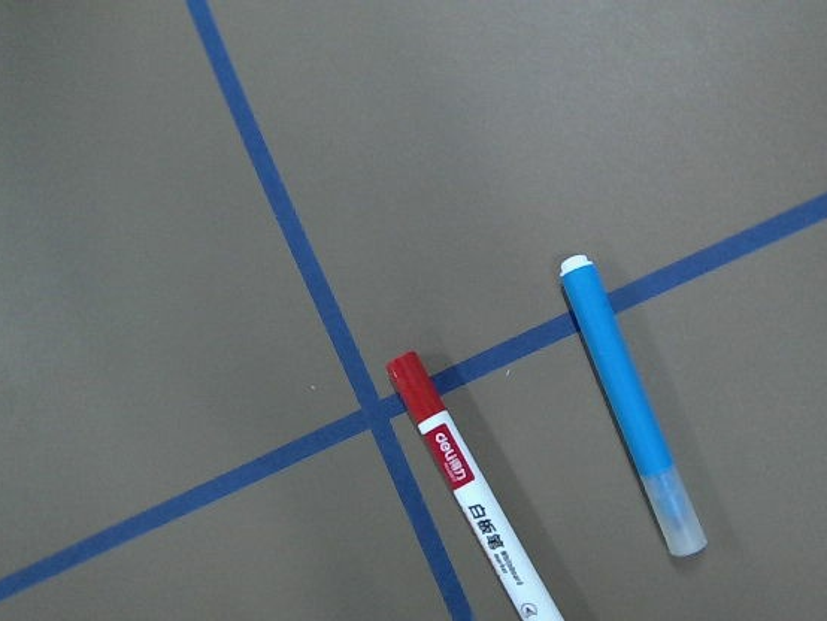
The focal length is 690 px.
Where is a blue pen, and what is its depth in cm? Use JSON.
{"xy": [590, 302], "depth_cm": 29.4}
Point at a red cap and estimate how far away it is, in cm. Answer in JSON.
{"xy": [406, 372], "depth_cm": 30.7}
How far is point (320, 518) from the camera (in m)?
0.324
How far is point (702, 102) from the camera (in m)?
0.300
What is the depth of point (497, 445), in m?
0.311
